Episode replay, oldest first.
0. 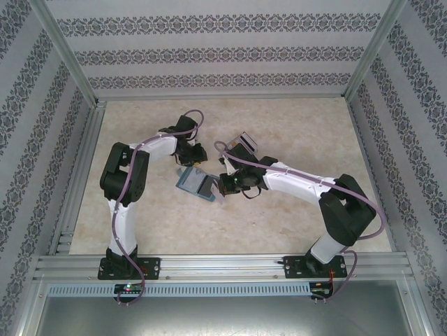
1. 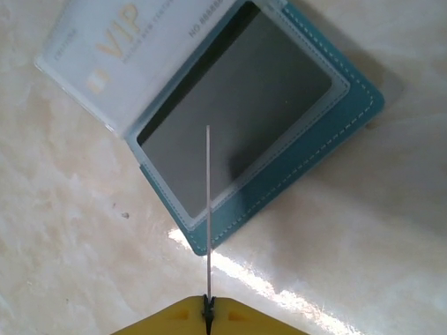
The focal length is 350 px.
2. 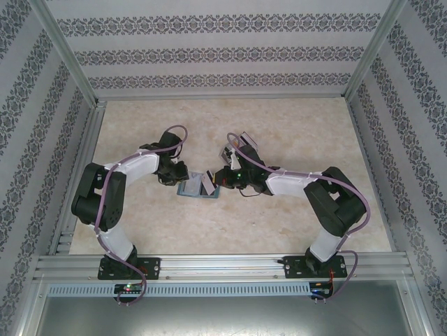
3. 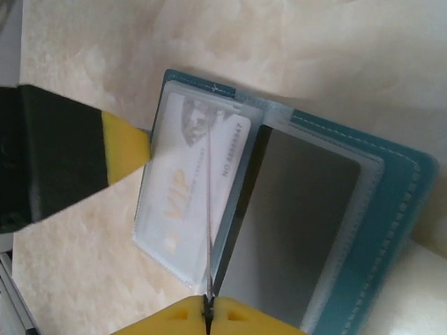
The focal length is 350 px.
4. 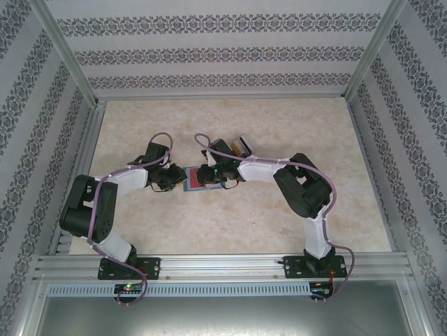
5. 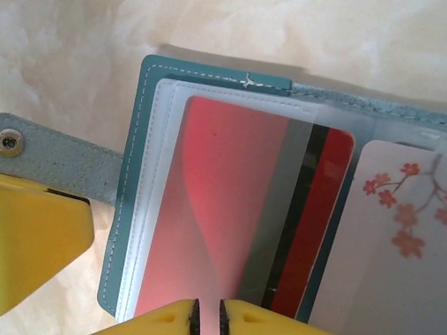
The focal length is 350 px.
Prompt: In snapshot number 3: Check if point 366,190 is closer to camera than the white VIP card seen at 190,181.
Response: yes

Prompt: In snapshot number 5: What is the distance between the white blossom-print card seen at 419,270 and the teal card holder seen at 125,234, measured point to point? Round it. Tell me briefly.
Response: Just about 10 centimetres.

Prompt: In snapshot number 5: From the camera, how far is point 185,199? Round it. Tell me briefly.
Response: Maybe 11 centimetres.

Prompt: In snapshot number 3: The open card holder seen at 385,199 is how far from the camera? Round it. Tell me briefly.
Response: Maybe 11 centimetres.

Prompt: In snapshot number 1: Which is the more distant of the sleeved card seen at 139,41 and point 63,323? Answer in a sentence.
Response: Point 63,323 is further away.

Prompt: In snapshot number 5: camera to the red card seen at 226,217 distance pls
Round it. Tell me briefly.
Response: Approximately 10 centimetres.

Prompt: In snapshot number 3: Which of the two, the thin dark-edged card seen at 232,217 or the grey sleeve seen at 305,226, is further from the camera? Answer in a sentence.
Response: The thin dark-edged card lies farther out.

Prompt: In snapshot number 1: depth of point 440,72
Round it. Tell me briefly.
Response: Somewhere near 13 centimetres.

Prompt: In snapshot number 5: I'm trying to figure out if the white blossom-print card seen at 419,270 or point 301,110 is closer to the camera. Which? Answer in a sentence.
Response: That's the white blossom-print card seen at 419,270.

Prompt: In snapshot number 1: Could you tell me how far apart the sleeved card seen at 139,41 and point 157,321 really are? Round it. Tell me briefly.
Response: 13 centimetres or so.

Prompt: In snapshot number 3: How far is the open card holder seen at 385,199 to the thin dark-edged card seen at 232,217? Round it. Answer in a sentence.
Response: I get 7 centimetres.

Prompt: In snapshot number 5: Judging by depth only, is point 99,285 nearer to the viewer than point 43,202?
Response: no

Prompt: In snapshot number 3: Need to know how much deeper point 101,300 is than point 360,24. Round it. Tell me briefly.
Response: Approximately 16 centimetres.

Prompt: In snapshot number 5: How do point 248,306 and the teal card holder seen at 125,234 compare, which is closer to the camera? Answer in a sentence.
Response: Pretty sure it's point 248,306.

